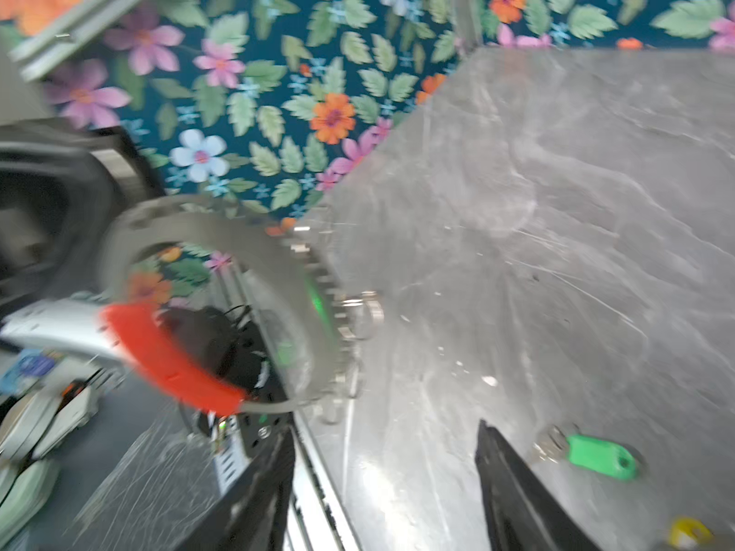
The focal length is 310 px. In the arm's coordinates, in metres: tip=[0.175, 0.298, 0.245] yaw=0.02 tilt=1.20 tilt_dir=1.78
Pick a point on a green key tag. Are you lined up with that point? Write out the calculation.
Green key tag: at (594, 454)
Spot straight below the gripper: (507, 503)
Error right in the image: about 0.075 m
Error up in the image: about 0.027 m
Image right, in the arm's axes = (cos(yaw), sin(yaw)) = (cos(0.02), sin(0.02)) = (1.000, 0.020)
Image up, in the arm's axes = (-sin(yaw), cos(yaw)) = (-0.020, 1.000)
Move = error right * image right + error up * image up = 0.075 * (1.000, 0.020) + 0.027 * (-0.020, 1.000) = (0.074, 0.029) m
Goal = tip + move = (0.175, 0.298) + (0.074, 0.029) = (0.249, 0.327) m
Distance to move = sqrt(0.074^2 + 0.029^2) = 0.079 m
Lined up (within 0.02 m)? 0.079 >= 0.02, so no
